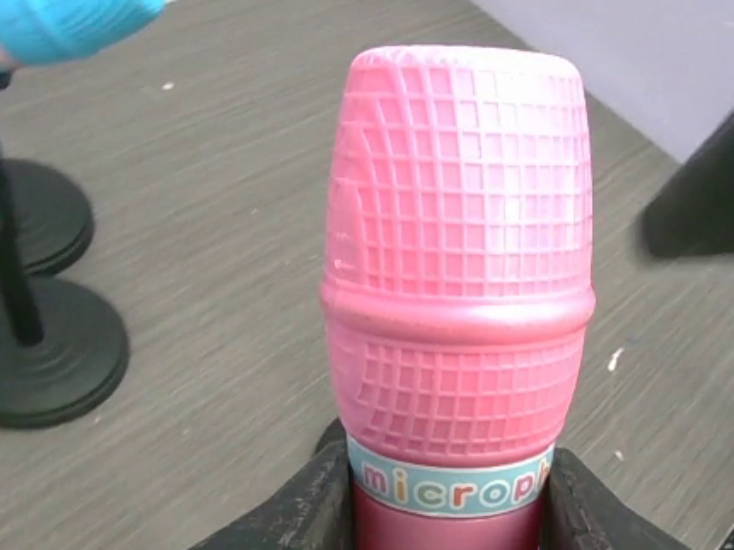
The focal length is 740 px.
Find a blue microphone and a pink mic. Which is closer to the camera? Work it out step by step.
Blue microphone: at (38, 9), depth ~ 26.8 cm
Pink mic: at (460, 205), depth ~ 9.7 cm
Depths: 9.7 < 26.8
Closer: pink mic
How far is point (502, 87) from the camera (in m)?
0.096
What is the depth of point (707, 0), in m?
0.709
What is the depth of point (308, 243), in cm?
58.4
